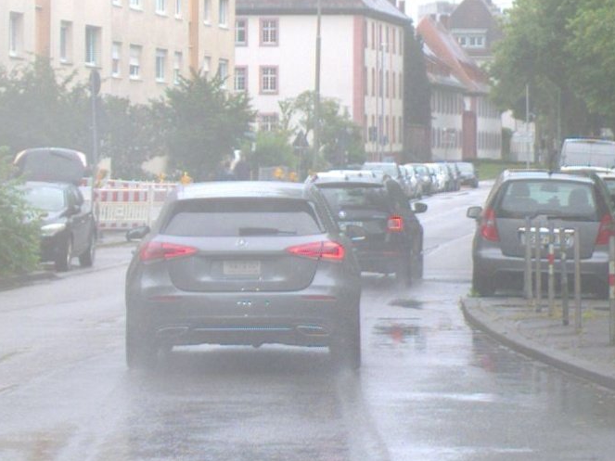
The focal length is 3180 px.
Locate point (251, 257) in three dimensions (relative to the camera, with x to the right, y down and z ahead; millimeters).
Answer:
(-407, 193, 23147)

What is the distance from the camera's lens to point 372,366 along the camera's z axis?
75.7 ft

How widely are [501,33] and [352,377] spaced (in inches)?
106

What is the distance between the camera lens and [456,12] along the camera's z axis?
75.4 feet

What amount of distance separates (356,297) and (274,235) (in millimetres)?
753

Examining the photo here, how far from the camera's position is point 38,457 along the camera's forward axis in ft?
75.0

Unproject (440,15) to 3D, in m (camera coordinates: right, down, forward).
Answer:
(0.96, -1.55, 22.99)

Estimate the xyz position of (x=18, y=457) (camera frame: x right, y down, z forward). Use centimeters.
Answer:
(-208, 162, 2287)

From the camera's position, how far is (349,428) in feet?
75.6

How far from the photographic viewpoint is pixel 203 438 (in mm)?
23051

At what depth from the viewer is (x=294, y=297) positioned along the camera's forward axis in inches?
900

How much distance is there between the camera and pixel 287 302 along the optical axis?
75.3 feet

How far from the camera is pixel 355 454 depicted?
23.1m

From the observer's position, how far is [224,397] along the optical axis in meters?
23.0
